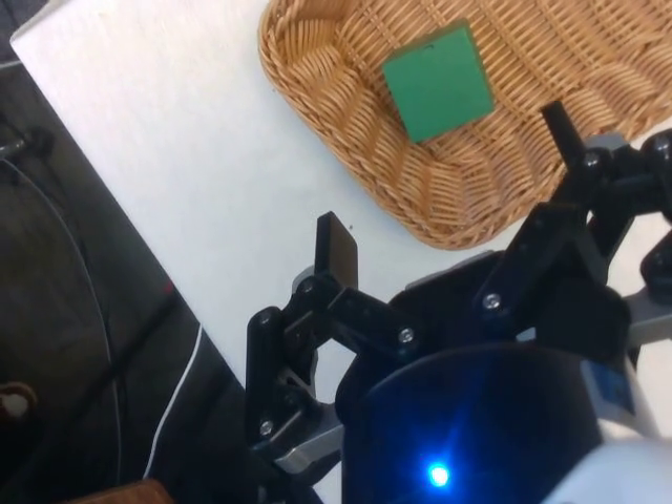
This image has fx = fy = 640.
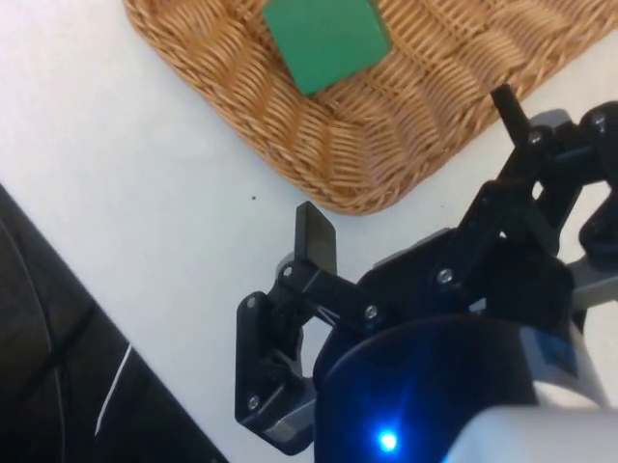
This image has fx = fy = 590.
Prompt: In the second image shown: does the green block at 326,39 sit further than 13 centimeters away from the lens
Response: Yep.

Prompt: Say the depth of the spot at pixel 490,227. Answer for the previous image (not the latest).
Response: The estimated depth of the spot at pixel 490,227 from the camera is 40.3 centimeters.

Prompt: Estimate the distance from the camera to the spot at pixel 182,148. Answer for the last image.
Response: The spot at pixel 182,148 is at a depth of 40.7 centimeters.

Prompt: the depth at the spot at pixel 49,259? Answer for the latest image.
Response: In camera coordinates, the spot at pixel 49,259 has a depth of 130.3 centimeters.

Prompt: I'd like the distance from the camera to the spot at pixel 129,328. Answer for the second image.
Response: The depth of the spot at pixel 129,328 is 48.7 centimeters.

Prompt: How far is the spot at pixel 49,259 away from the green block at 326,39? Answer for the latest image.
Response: The real-world distance between the spot at pixel 49,259 and the green block at 326,39 is approximately 117.3 centimeters.

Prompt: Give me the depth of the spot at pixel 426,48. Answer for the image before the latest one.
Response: The spot at pixel 426,48 appears at a camera distance of 35.4 centimeters.

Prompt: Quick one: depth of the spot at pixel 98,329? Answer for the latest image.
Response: The camera is separated from the spot at pixel 98,329 by 130.2 centimeters.

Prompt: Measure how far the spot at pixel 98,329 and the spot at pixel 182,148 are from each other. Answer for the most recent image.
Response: The real-world distance between the spot at pixel 98,329 and the spot at pixel 182,148 is approximately 100.7 centimeters.

